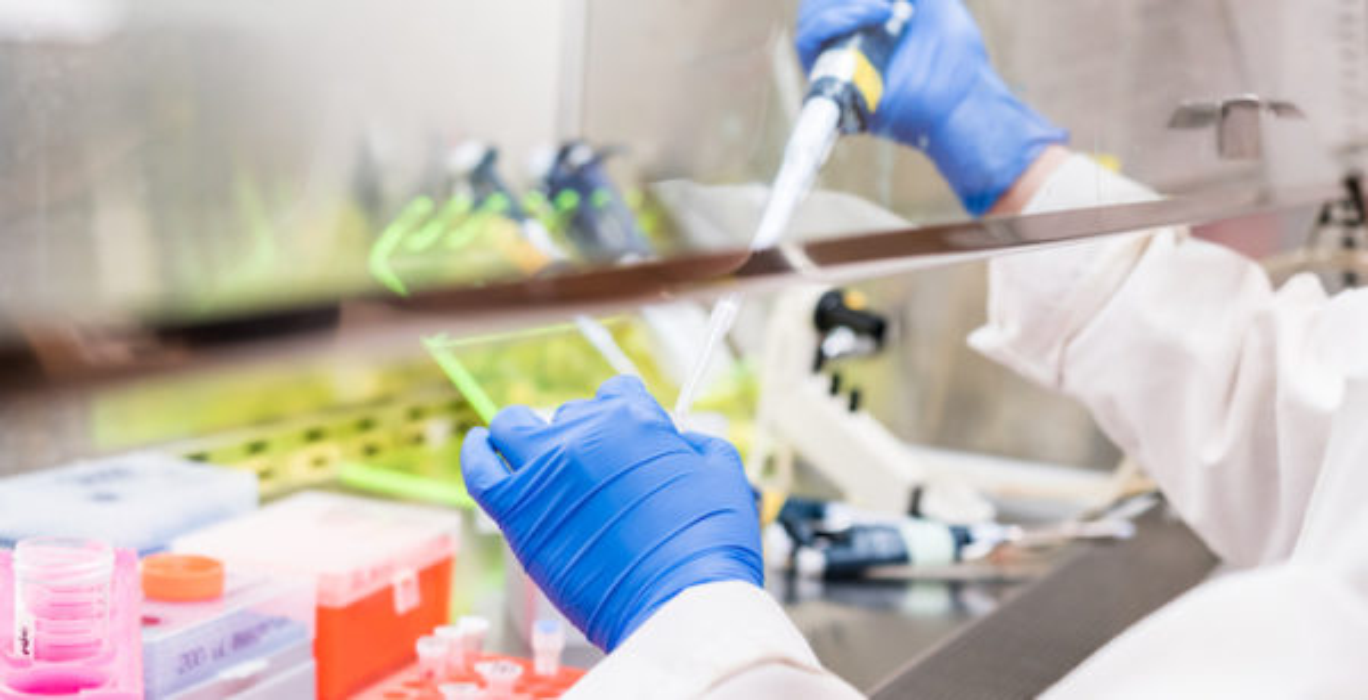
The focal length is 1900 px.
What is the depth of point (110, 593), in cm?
74.0
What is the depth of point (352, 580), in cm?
84.7
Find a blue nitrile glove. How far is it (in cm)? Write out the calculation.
Position in the image: (614, 505)
Edge pixels: (461, 448), (762, 566)
Apparent size = sqrt((762 - 461)^2 + (566 - 448)^2) = 323 px
Actual size ≈ 12.2 cm
Depth = focal length * actual size / apparent size = 1900 * 12.2 / 323 = 71.8 cm
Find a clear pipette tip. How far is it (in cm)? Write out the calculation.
Position in the image: (707, 352)
Edge pixels: (676, 422), (733, 295)
Apparent size = sqrt((733 - 676)^2 + (422 - 295)^2) = 139 px
Actual size ≈ 5.6 cm
Depth = focal length * actual size / apparent size = 1900 * 5.6 / 139 = 76.5 cm
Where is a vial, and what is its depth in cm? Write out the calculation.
Position in the image: (62, 598)
Edge pixels: (55, 660), (67, 539)
Apparent size = sqrt((67 - 55)^2 + (660 - 539)^2) = 122 px
Actual size ≈ 4.6 cm
Depth = focal length * actual size / apparent size = 1900 * 4.6 / 122 = 71.6 cm
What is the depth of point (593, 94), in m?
0.736
